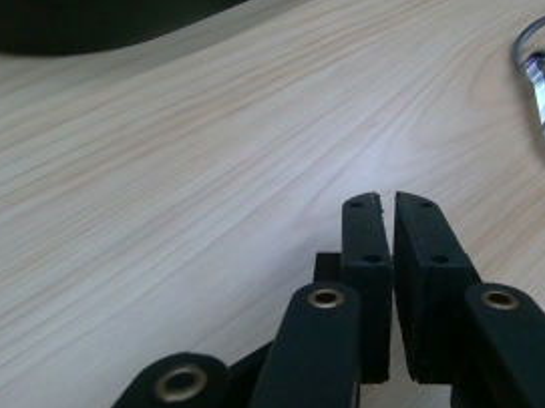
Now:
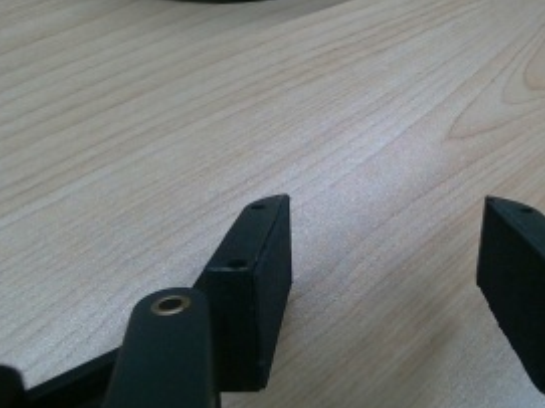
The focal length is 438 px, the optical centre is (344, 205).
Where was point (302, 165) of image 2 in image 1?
[109, 273]
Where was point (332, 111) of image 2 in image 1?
[163, 195]
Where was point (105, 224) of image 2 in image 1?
out of view
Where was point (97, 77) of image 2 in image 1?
out of view
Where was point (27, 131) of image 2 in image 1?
out of view
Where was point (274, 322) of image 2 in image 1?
on the gripper
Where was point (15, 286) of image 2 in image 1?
out of view
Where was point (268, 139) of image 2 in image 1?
[75, 238]
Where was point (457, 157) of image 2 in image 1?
[308, 250]
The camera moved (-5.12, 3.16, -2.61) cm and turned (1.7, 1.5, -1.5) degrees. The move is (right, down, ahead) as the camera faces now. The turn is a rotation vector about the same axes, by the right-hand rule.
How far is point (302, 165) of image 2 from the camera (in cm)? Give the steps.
In image 1: (109, 273)
Lens distortion: small
Without the rotation = (109, 273) rotated by (-1.7, -1.5, 1.5) degrees = (91, 281)
Shift in x = 91 - 302 = -211 px
Pixels from centre = 91 - 344 = -253 px
Depth = (focal length * move right - pixels from centre * move ahead) / shift = (438 * (-5.12) - (-253) * (-2.61)) / (-211) = (-2242.56 - 660.33) / (-211) = -2902.89 / (-211) = 13.8 cm
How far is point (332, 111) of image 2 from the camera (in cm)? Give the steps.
In image 1: (163, 195)
Lens distortion: small
Without the rotation = (163, 195) rotated by (-1.7, -1.5, 1.5) degrees = (150, 203)
Shift in x = 150 - 332 = -182 px
Pixels from centre = 150 - 344 = -194 px
Depth = (focal length * move right - pixels from centre * move ahead) / shift = (438 * (-5.12) - (-194) * (-2.61)) / (-182) = (-2242.56 - 506.34) / (-182) = -2748.9 / (-182) = 15.1 cm
